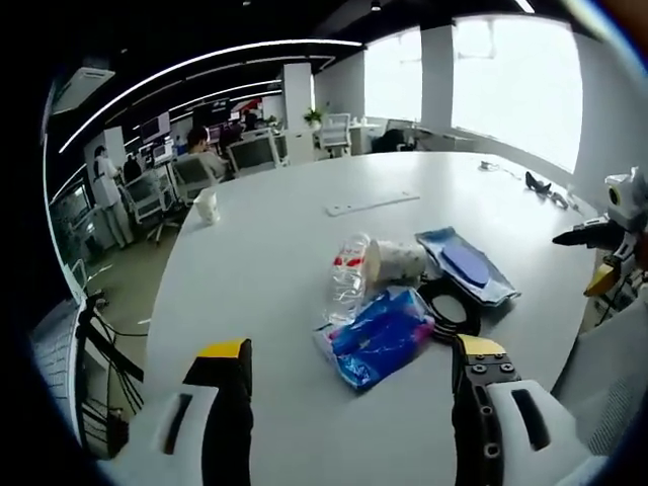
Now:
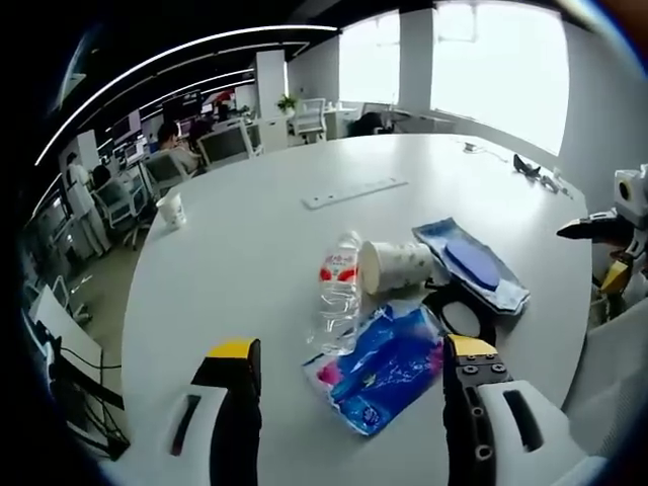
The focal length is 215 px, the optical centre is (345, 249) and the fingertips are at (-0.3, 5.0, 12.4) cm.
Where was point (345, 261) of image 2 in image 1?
[354, 253]
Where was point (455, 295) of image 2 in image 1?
[445, 289]
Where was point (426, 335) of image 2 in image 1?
[413, 313]
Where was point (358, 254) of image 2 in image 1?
[366, 249]
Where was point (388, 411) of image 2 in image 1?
[377, 372]
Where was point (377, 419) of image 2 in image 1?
[366, 375]
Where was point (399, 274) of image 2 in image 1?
[397, 266]
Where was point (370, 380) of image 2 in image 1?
[364, 343]
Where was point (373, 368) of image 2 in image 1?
[368, 333]
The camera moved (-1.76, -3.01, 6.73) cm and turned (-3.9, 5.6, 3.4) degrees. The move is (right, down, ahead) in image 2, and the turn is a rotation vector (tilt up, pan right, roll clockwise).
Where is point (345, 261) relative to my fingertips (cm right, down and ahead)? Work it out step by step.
In image 1: (354, 253)
Lens distortion: small
Without the rotation = (354, 253) rotated by (3.9, -5.6, -3.4) degrees = (333, 238)
Shift in y = 238 - 261 = -23 px
Pixels from centre = 238 - 249 = -11 px
Depth = (focal length * move down - pixels from centre * move ahead) / shift = (215 * (-3.01) - (-11) * 6.73) / (-23) = (-647.15 - (-74.03)) / (-23) = -573.12 / (-23) = 24.9 cm
Right of the camera = (x - centre x) * depth / focal length = (345 - 345) * 24.9 / 215 = 0.0 cm
Down from the camera = (y - centre y) * depth / focal length = (261 - 249) * 24.9 / 215 = 1.4 cm
Offset = (right, down, depth) - fingertips = (0.0, 1.4, 24.9) - (-0.3, 5.0, 12.4) = (0.3, -3.6, 12.5) cm
If I closed now, would that point be between the fingertips? no
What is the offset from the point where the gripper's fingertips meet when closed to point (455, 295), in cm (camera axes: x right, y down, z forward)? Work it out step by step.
In image 1: (445, 289)
Lens distortion: significant, but it mostly cancels in the depth
Without the rotation = (445, 289) rotated by (3.9, -5.6, -3.4) degrees = (421, 268)
Shift in x = 421 - 455 = -34 px
Pixels from centre = 421 - 345 = 76 px
Depth = (focal length * move right - pixels from centre * move ahead) / shift = (215 * (-1.76) - 76 * 6.73) / (-34) = (-378.4 - 511.48) / (-34) = -889.88 / (-34) = 26.2 cm
Right of the camera ≈ 15.1 cm
Down from the camera ≈ 6.2 cm
Offset = (right, down, depth) - fingertips = (15.1, 6.2, 26.2) - (-0.3, 5.0, 12.4) = (15.4, 1.2, 13.8) cm
If I closed now, would that point be between the fingertips? no
